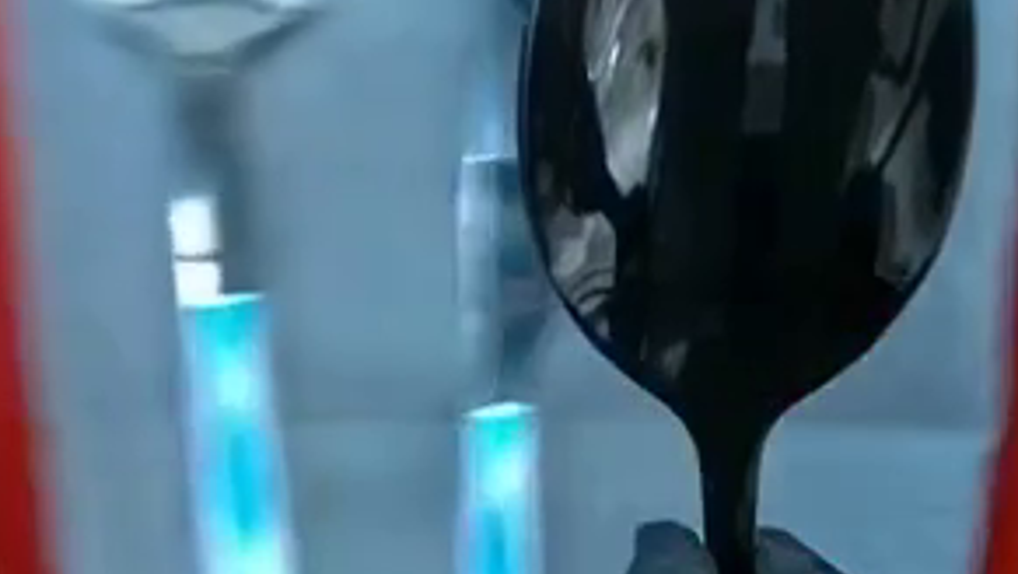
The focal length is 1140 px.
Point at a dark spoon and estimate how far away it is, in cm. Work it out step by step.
Position in the image: (746, 61)
Opposite edges: (522, 185), (960, 185)
Apparent size = 960 - 522 = 438 px
Physical size ≈ 3.5 cm
Distance = focal length * physical size / apparent size = 1140 * 3.5 / 438 = 9.1 cm
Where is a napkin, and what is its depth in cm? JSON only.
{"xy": [372, 162], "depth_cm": 13.5}
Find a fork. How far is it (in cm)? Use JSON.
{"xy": [197, 5], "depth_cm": 13.1}
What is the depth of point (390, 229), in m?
0.137
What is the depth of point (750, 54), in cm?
8.7
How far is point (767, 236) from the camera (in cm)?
9.2
